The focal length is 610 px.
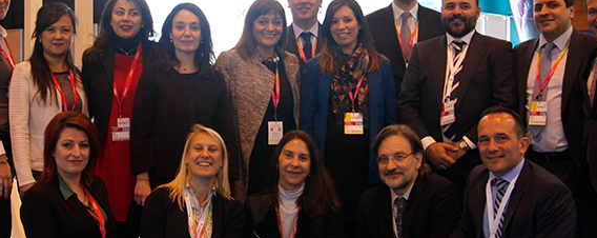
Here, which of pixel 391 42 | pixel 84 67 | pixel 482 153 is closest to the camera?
pixel 482 153

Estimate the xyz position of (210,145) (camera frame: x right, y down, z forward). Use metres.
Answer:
(-0.37, 0.11, 2.56)

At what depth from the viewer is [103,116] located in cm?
278

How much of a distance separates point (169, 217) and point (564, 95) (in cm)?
180

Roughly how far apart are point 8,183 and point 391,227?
5.53ft

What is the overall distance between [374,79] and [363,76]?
6 cm

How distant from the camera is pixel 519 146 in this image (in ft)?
7.85

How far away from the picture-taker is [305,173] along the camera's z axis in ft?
8.77

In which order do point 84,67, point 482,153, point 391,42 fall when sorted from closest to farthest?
point 482,153 → point 84,67 → point 391,42

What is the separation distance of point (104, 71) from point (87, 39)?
1629 mm

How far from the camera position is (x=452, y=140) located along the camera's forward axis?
9.49 feet

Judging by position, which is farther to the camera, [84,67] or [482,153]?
[84,67]

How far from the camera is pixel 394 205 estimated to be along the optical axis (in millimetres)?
2707

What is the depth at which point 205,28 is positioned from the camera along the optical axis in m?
2.86

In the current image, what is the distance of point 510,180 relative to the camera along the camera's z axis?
94.2 inches

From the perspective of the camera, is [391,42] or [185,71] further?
[391,42]

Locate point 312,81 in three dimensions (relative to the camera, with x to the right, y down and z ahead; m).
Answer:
(0.07, -0.18, 3.00)

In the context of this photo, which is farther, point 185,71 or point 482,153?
point 185,71

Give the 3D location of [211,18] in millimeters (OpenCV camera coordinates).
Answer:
(-857, -989, 5987)

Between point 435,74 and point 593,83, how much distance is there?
0.66 m

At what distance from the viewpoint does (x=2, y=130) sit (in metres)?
2.59

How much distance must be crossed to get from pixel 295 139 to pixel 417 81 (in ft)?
2.33

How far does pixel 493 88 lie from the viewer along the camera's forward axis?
2873 mm
